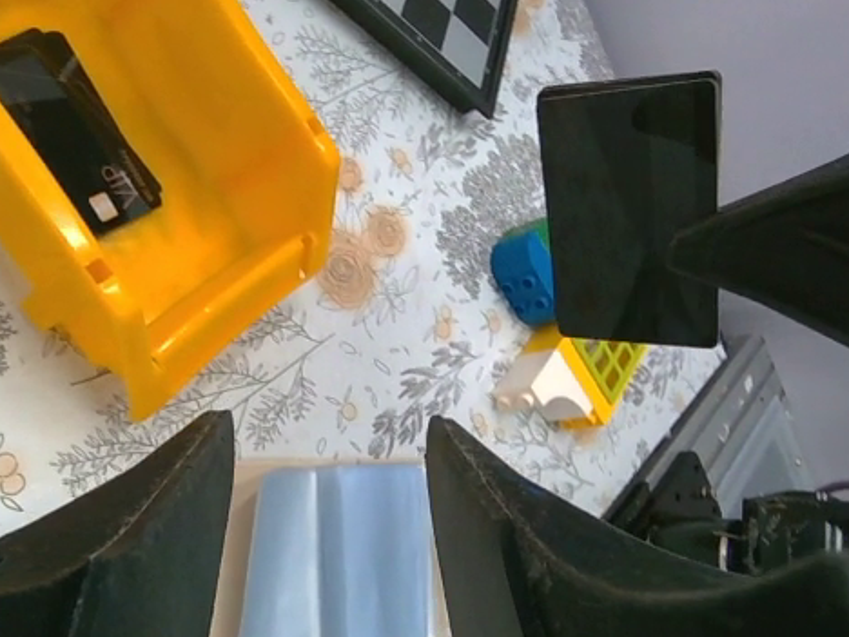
Which side of the fingers is the black credit card near <33, 73> on, and how far over? Tell me briefly. Roughly 12.5 cm left.
Say whether the arm needs to shift left or right to align with the yellow bin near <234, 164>. Tell me briefly. Left.
Need depth of the black credit card near <33, 73> from the camera. Tell me briefly. Depth: 29.3 cm.
Along the gripper's pointing direction, would the yellow bin lie beyond a 12 cm advance? yes
